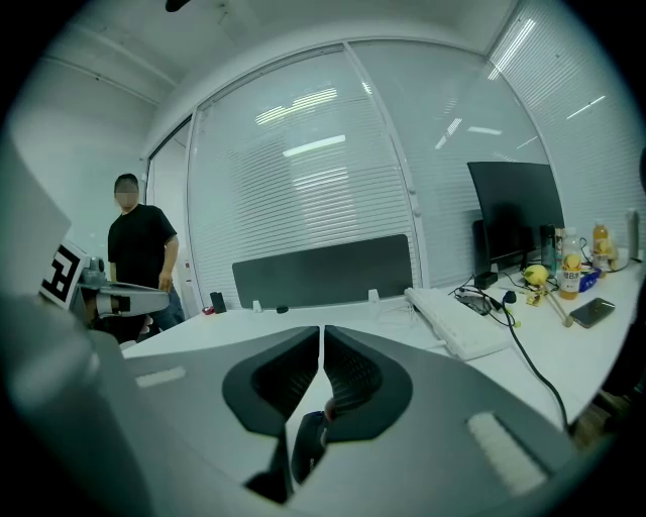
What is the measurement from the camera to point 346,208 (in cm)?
59.4

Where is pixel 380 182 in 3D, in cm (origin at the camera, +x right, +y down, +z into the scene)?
(22.9, -27.6, 56.0)

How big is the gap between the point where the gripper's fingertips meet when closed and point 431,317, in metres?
0.36

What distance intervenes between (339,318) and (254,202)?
2.065ft

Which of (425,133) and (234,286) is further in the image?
(234,286)

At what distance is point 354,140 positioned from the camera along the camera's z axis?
56.7 centimetres

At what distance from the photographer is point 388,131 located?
53.4cm

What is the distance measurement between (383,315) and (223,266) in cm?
79.7

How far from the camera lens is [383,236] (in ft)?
1.77

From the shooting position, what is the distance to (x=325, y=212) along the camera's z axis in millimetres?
612

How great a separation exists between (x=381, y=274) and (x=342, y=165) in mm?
468

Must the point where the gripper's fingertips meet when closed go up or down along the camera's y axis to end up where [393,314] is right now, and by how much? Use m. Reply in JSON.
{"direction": "down", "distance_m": 0.149}

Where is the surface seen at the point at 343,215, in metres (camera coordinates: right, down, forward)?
(0.084, -0.142, 0.598)

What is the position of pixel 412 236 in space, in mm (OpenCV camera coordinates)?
(351, -56, 547)

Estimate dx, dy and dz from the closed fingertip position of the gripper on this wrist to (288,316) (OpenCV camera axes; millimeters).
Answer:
(-132, 211, 473)

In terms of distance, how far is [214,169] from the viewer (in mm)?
731

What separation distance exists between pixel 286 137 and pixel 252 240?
20.75 inches

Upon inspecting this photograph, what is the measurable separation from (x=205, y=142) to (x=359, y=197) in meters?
1.09

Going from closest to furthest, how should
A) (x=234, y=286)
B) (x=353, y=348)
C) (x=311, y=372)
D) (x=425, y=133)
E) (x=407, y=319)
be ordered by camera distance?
(x=353, y=348) → (x=311, y=372) → (x=407, y=319) → (x=425, y=133) → (x=234, y=286)

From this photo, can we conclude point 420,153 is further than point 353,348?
Yes

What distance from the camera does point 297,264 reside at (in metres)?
0.62

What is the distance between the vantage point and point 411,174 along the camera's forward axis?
53.1 centimetres

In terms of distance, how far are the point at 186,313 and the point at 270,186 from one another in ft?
7.14

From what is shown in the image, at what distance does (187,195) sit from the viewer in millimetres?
783

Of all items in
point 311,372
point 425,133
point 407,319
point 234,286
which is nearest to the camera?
point 311,372

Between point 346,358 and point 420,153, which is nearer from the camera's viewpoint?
point 346,358

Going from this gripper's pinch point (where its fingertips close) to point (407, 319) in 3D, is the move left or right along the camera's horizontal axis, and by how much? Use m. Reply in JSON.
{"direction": "right", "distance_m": 0.254}
